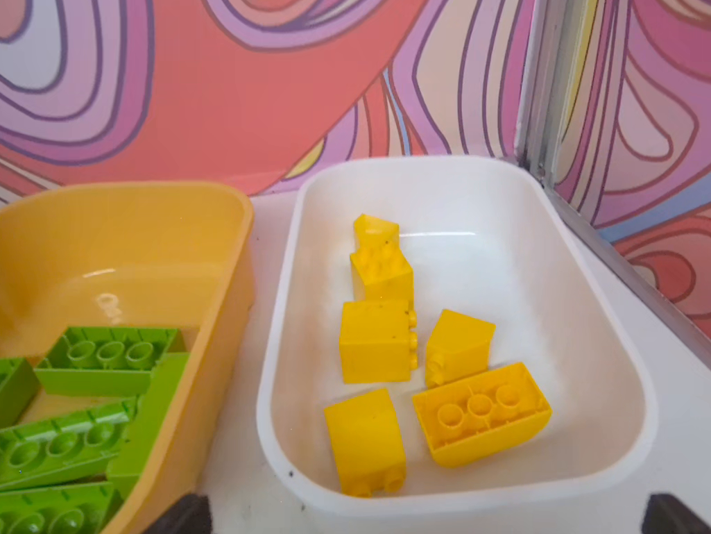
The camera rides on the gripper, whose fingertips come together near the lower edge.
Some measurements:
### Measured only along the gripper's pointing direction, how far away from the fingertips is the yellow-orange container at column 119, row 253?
approx. 23.4cm

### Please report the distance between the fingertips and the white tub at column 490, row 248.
approx. 28.3cm

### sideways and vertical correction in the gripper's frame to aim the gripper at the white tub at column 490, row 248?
right 5.9cm, down 7.3cm

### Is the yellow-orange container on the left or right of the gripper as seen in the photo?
left

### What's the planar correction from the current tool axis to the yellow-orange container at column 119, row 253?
left 20.7cm, down 6.0cm

